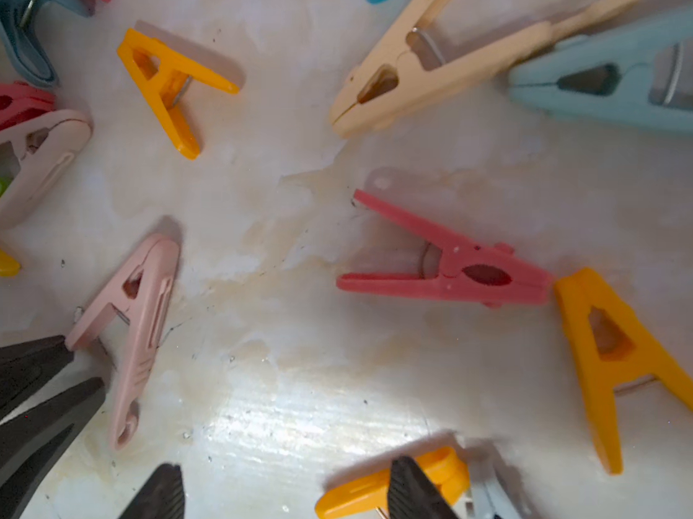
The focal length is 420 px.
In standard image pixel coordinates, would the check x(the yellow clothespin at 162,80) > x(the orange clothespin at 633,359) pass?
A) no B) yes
A
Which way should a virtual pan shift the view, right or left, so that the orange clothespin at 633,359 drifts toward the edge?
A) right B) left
B
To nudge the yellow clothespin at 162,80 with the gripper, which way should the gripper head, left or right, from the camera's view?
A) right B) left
B
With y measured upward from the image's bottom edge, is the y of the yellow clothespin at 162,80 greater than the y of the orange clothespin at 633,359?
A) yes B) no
A
